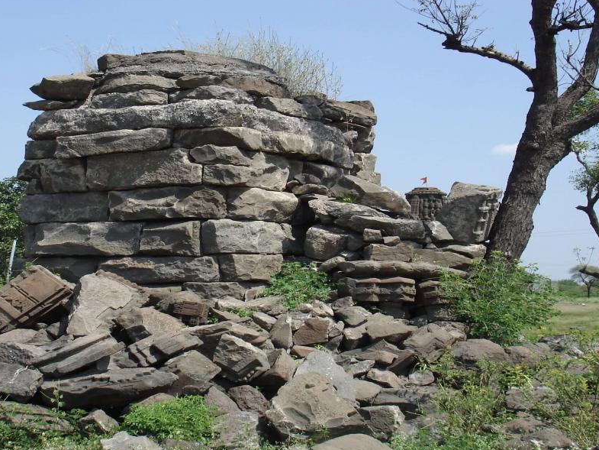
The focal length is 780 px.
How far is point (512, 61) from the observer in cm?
1031

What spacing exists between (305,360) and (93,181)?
10.8 feet

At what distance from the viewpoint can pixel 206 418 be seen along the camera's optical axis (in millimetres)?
5196

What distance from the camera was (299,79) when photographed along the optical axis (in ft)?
32.0

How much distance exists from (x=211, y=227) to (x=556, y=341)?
3.76m

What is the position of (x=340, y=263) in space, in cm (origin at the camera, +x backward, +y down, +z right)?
(-793, 39, 41)

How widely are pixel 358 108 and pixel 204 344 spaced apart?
4551 millimetres

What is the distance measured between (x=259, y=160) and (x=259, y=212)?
20.8 inches

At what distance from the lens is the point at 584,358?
573 cm

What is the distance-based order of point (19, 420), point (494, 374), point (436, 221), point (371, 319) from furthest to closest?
1. point (436, 221)
2. point (371, 319)
3. point (494, 374)
4. point (19, 420)

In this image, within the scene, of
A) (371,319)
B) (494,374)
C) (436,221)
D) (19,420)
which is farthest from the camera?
(436,221)

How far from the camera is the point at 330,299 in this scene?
7.77 metres

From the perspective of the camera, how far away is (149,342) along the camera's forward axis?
5.91 meters

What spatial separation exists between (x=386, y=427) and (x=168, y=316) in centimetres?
215

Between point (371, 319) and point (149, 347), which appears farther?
point (371, 319)

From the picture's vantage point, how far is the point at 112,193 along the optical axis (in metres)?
8.04

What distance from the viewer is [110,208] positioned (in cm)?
805

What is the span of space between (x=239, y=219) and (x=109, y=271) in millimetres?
1458

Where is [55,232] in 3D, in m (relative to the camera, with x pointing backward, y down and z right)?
(-8.19, 0.08, -2.62)

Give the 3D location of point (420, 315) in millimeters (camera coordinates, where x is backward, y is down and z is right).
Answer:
(-8023, 914, 1218)

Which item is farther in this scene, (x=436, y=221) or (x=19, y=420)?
(x=436, y=221)

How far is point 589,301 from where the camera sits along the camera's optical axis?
24768 millimetres

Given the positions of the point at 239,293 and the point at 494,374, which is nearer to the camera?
the point at 494,374
